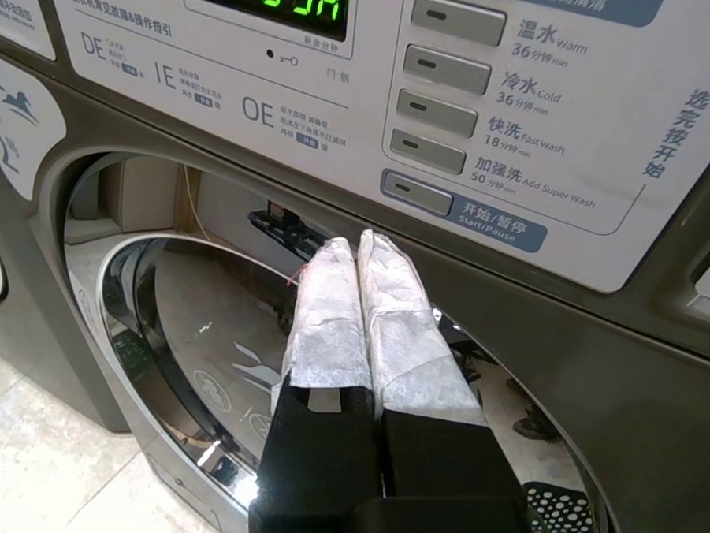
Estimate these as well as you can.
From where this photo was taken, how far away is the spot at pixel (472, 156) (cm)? 18.5 cm
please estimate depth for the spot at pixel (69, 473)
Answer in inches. 37.8 in
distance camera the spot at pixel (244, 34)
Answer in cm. 19.7 cm
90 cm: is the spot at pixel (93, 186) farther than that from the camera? No
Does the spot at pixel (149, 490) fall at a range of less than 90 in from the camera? Yes
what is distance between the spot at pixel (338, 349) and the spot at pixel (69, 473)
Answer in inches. 43.7 in
